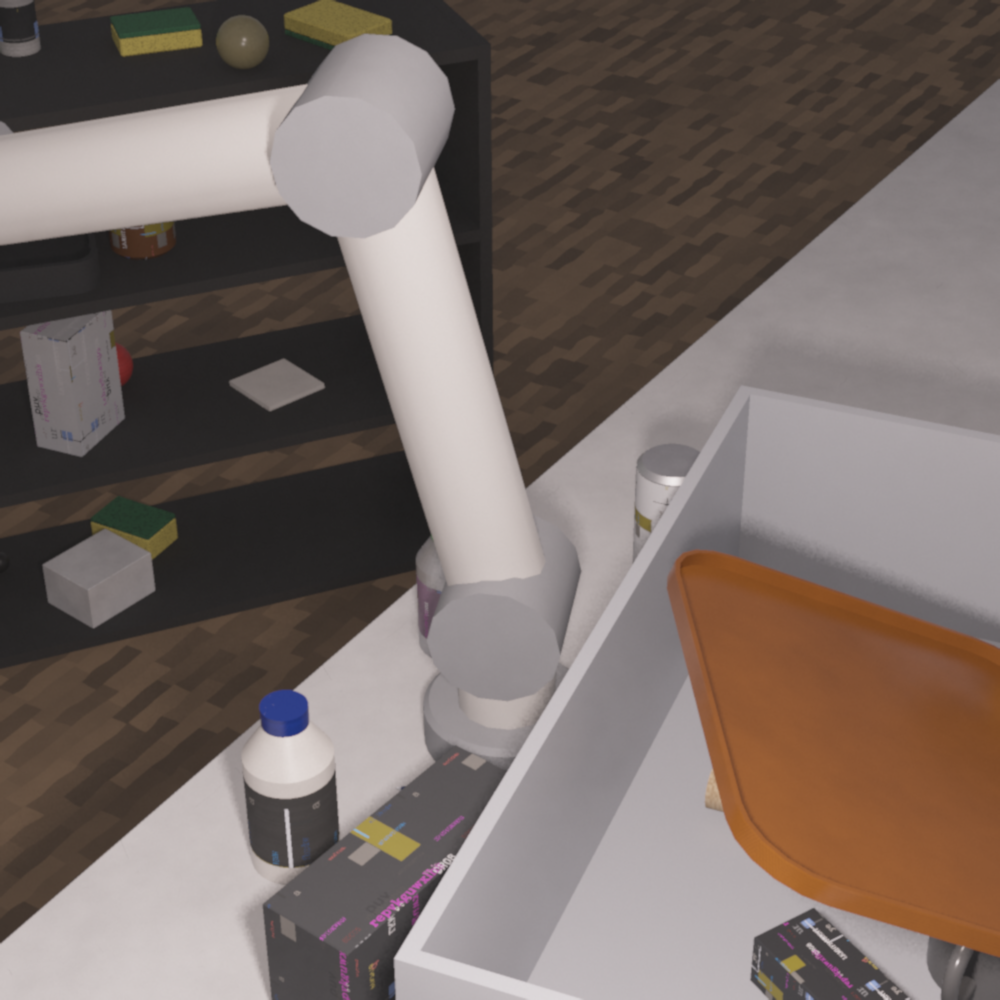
Input: How distant is the bottle at (289,788) from the box at (374,886)?
Output: Approx. 0.11 m.
Input: How far is the box at (374,886) from where the picture was taken?
Output: Approx. 1.17 m.
Input: How far is the bottle at (289,788) from where the picture was taken?
Output: Approx. 1.25 m.
